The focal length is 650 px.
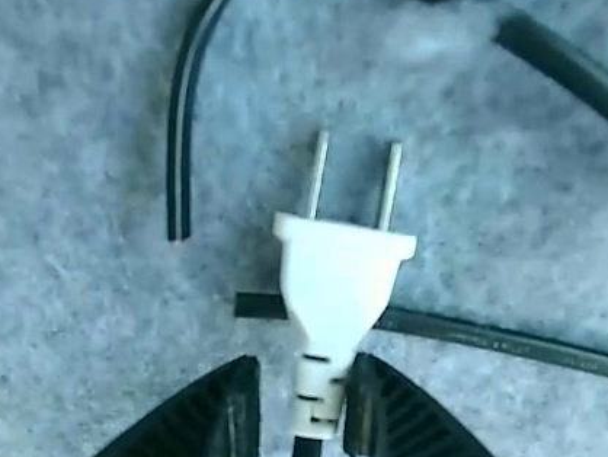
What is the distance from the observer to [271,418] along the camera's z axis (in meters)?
0.139

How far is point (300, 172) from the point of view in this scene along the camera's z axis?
0.116 m

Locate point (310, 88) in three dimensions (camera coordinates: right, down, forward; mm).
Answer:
(1, -23, 110)

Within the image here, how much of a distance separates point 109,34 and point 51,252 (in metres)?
0.042

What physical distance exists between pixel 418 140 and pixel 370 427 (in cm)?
5.0

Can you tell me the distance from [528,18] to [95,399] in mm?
109

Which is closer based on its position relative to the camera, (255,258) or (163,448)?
(163,448)

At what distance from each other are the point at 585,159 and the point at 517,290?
2.7 centimetres

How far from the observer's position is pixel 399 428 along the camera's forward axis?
10.2 cm

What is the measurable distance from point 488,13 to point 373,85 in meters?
0.021

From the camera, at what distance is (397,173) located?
4.52 inches

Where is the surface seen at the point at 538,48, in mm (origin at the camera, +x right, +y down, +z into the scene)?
(37, -29, 106)

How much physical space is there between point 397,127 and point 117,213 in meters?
0.052

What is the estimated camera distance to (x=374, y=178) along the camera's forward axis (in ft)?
0.383

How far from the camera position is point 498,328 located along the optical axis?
128 millimetres

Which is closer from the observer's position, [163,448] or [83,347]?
[163,448]

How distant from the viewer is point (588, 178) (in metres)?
0.117

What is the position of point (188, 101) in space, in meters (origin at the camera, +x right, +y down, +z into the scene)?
(-0.019, -0.021, 0.109)

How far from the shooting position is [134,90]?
11.0 cm

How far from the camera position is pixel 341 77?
11.0cm
